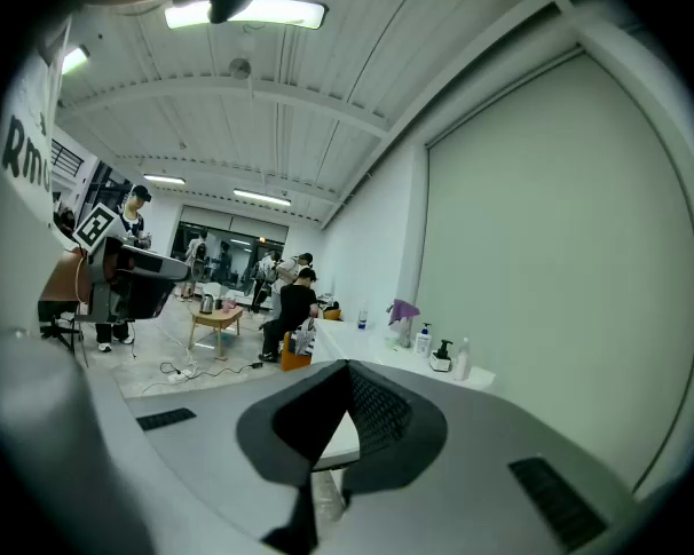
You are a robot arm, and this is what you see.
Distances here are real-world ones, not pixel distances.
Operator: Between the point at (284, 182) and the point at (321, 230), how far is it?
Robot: Approximately 1.79 m.
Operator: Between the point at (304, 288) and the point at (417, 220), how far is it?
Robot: Approximately 1.37 m.
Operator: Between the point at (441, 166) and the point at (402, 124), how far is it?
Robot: Approximately 0.61 m.
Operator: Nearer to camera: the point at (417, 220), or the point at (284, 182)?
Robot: The point at (417, 220).
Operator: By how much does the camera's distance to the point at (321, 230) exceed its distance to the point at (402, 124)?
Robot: Approximately 3.26 m.
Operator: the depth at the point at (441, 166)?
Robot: Approximately 1.19 m.
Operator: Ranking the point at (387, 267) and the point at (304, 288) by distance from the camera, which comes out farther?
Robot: The point at (304, 288).
